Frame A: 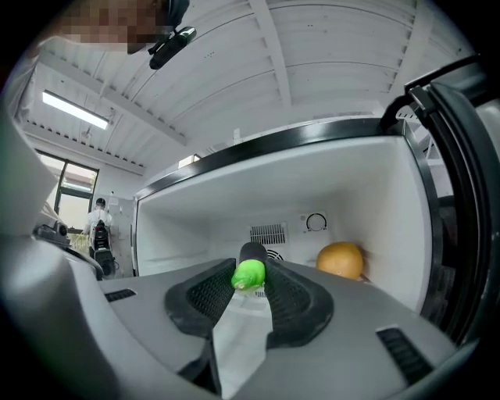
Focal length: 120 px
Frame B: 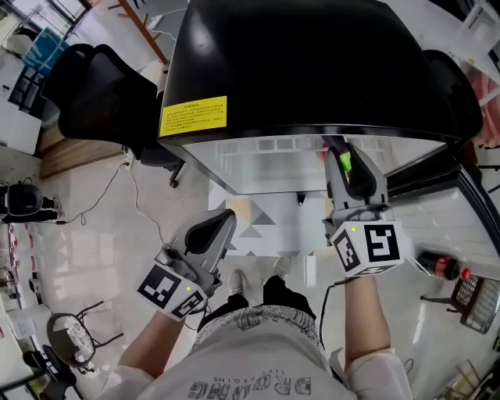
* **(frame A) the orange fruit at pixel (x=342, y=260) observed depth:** 12 cm.
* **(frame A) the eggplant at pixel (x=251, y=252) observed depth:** 11 cm.
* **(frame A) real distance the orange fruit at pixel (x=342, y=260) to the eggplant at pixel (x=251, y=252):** 12 cm.
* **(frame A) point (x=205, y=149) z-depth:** 189 cm.
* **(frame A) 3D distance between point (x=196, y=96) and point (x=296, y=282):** 203 cm.
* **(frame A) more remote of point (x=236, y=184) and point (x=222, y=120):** Point (x=222, y=120).
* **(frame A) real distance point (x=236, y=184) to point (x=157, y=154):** 309 cm.
